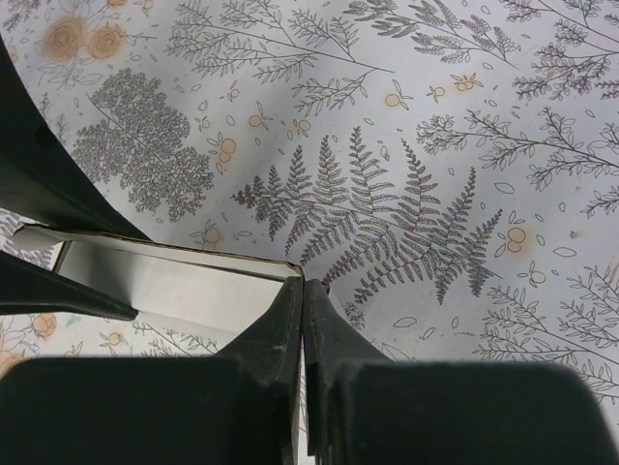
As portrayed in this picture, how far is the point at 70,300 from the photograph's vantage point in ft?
0.503

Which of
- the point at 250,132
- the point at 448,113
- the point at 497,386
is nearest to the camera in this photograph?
the point at 497,386

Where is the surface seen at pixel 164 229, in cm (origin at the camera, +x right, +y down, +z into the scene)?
(-9.6, -0.2, 27.6)

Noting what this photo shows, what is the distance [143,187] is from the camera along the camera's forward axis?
0.286 m

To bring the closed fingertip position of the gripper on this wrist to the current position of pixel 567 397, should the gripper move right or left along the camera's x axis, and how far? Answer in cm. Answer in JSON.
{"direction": "right", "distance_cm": 2.2}

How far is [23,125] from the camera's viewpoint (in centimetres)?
12.7

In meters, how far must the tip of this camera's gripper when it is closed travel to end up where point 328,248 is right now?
0.101

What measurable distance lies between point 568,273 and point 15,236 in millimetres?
267

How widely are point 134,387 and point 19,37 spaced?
0.420 metres

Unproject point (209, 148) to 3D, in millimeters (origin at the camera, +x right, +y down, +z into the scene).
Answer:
(-67, -56, 280)

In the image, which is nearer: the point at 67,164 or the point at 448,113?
the point at 67,164

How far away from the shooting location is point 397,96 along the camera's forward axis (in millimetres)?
256

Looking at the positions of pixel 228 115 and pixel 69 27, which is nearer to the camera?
pixel 228 115

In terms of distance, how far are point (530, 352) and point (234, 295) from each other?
155mm

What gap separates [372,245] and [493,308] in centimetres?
7.3

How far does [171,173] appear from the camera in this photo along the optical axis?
0.283 m

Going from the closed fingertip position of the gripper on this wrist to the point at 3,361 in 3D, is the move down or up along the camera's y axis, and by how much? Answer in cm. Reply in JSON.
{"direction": "down", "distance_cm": 7.1}

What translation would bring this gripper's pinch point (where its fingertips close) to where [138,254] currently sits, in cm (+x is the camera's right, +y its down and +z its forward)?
(-7.3, -1.0, 3.3)

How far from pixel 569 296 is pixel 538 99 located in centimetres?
11.0

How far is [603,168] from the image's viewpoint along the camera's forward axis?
0.728 ft

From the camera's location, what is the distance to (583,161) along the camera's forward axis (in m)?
0.225

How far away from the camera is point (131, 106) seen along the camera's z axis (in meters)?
0.302

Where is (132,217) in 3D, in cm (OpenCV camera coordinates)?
(-12.1, -1.0, 28.4)

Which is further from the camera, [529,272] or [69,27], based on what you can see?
[69,27]

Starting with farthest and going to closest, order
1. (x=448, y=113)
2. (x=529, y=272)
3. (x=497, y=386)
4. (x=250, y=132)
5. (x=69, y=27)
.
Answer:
(x=69, y=27) → (x=250, y=132) → (x=448, y=113) → (x=529, y=272) → (x=497, y=386)

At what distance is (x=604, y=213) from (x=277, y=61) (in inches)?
8.40

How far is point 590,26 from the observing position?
0.777 ft
